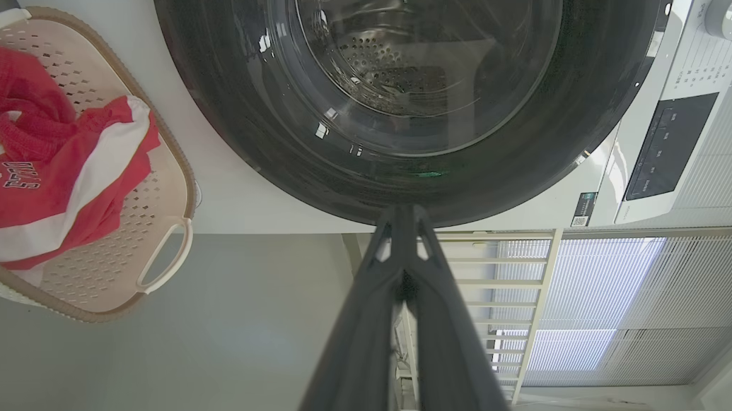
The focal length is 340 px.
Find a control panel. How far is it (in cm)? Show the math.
Position in the image: (664, 145)
Edges: (644, 198), (689, 96)
Apparent size = √((689 - 644)² + (198 - 96)²) = 111 px
Actual size ≈ 15.6 cm
Distance from the camera = focal length × actual size / apparent size = 340 × 15.6 / 111 = 47.8 cm
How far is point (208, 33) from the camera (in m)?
0.336
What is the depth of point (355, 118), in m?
0.456
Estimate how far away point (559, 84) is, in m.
0.371
